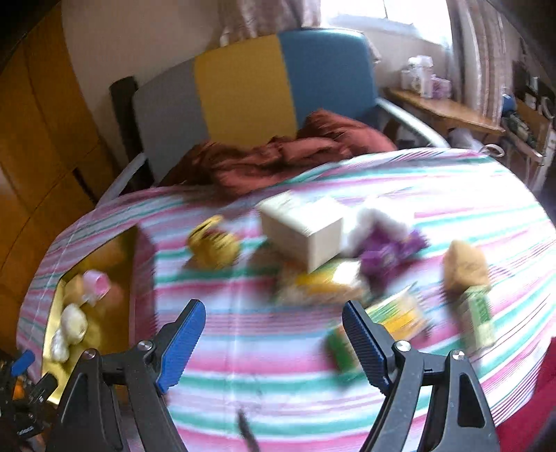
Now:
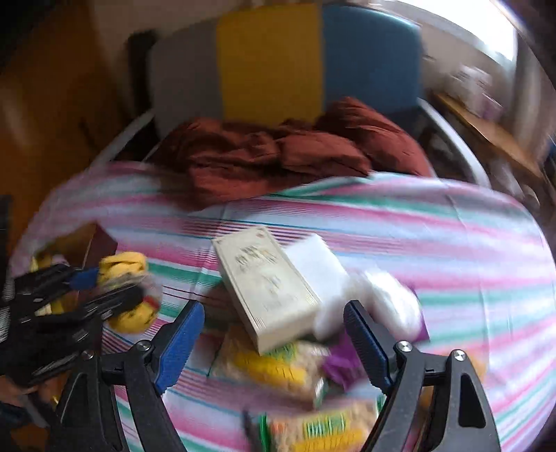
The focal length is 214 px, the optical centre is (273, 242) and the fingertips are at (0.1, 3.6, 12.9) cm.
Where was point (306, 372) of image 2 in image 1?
[350, 276]
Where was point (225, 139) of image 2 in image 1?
[238, 150]
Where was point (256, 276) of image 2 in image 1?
[297, 212]
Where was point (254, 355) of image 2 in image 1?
[306, 275]
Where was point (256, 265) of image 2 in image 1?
[294, 208]
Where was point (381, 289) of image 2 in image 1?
[381, 212]
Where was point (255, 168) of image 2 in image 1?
[266, 168]
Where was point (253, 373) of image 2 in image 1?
[311, 286]
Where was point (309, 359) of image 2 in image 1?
[348, 268]
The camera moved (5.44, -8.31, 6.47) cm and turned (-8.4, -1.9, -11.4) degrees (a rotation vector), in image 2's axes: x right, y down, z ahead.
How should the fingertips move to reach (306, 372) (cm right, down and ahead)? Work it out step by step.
Same point in image 1: (350, 276)
Lens distortion: too large to triangulate
Depth by eye ≈ 14.5 cm
Right of the camera ≈ 2.6 cm
Down from the camera ≈ 10.2 cm
Offset = (right, down, depth) - fingertips = (2.6, 10.2, 14.5) - (0.1, 3.6, 12.9) = (2.5, 6.6, 1.6) cm
Between the fingers? no
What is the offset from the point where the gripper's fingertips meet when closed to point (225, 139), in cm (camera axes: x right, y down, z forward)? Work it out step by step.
Same point in image 1: (238, 150)
Lens distortion: too large to triangulate
Depth by eye ≈ 25.9 cm
Right of the camera ≈ -6.4 cm
Down from the camera ≈ -13.8 cm
Offset = (right, down, depth) - fingertips = (-6.4, -13.8, 25.9) - (0.1, 3.6, 12.9) = (-6.5, -17.4, 13.0) cm
Between the fingers? no
